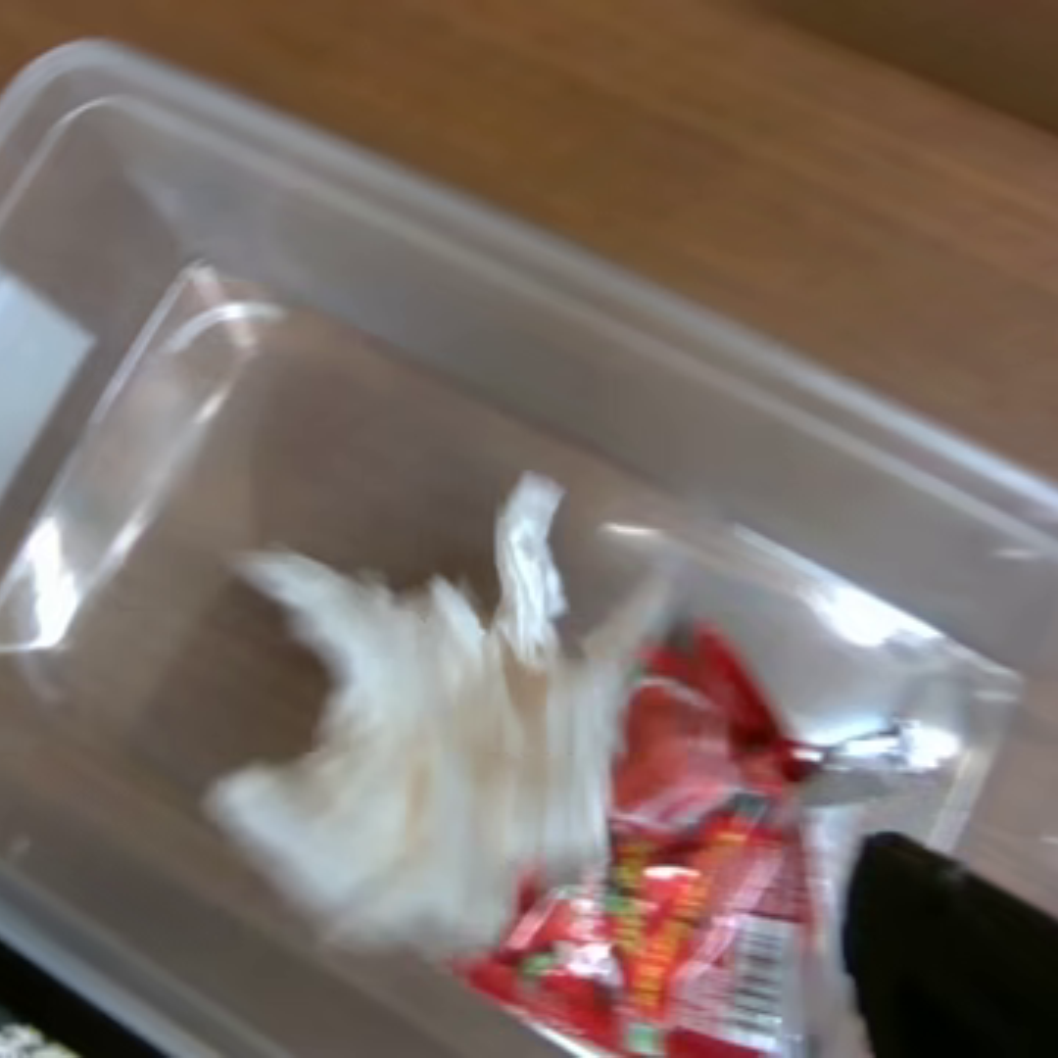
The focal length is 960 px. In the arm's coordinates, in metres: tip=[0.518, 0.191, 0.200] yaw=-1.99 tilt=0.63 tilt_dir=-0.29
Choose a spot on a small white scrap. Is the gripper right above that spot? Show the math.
Small white scrap: at (442, 797)
Spot straight below the gripper: (463, 760)
Gap right in the image: about -0.006 m
Gap up in the image: about -0.009 m
Image right, in the arm's axes = (cos(yaw), sin(yaw)) = (cos(-1.99), sin(-1.99)) = (-0.407, -0.913)
Image up, in the arm's axes = (-sin(yaw), cos(yaw)) = (0.913, -0.407)
Move = gap right * image right + gap up * image up = -0.006 * (-0.407, -0.913) + (-0.009) * (0.913, -0.407) = (-0.006, 0.009) m
Target = tip + move = (0.518, 0.191) + (-0.006, 0.009) = (0.512, 0.200) m
Distance to move = sqrt((-0.006)^2 + 0.009^2) = 0.011 m
Lined up (within 0.02 m)? 0.011 < 0.02, so yes
